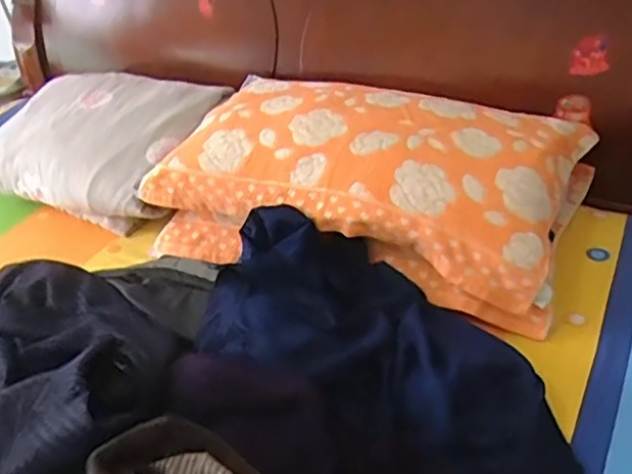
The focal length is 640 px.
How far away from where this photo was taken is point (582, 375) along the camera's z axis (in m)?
0.933

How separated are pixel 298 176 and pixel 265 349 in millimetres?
302

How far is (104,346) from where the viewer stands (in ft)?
2.605

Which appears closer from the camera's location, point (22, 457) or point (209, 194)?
point (22, 457)

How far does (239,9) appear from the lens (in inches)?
54.99

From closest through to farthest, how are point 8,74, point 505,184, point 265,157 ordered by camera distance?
point 505,184 → point 265,157 → point 8,74

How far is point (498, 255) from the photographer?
0.935 meters

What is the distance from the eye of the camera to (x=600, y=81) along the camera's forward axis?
109.9 centimetres

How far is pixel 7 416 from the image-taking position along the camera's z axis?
2.333 feet

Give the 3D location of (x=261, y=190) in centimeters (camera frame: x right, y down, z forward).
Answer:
(-8.9, -7.7, 105.9)

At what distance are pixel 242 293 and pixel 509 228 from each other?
0.411 metres

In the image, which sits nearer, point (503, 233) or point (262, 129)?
point (503, 233)

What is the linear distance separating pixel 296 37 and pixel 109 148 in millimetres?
464

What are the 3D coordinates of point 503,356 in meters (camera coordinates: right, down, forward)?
(0.254, 0.161, 0.866)

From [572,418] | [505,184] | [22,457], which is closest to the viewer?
[22,457]

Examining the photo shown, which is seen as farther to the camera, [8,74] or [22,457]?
[8,74]

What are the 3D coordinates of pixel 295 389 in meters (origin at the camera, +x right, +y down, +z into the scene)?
(-0.024, 0.182, 0.763)

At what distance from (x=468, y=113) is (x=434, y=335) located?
16.10 inches

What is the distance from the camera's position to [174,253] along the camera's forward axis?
119.2 cm

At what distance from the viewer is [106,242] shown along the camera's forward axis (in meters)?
1.269

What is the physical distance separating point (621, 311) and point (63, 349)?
851mm

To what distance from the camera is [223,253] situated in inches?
46.06

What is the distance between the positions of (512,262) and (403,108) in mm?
332
